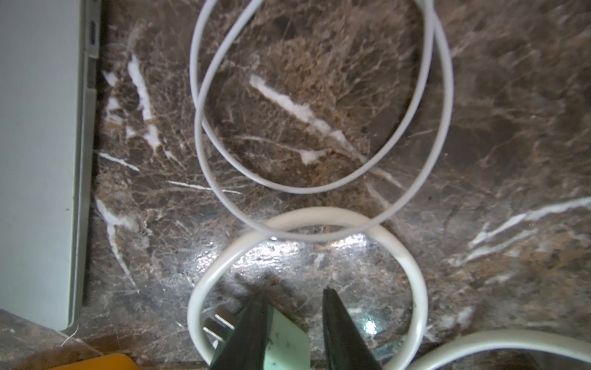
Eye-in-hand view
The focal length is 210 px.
[INFO] hand-frame displacement to the silver laptop seen at (50, 34): left 10 cm / up 10 cm / forward 3 cm
